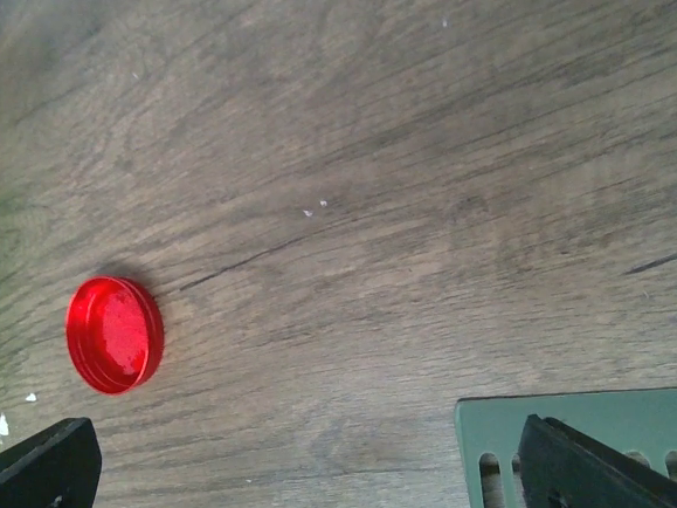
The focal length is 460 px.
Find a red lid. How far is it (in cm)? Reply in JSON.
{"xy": [114, 334], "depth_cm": 25.8}
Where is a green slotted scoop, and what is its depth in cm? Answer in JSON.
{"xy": [498, 426], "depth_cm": 16.8}
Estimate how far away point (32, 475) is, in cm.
7.4
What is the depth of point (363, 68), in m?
0.186
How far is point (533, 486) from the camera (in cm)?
8.9
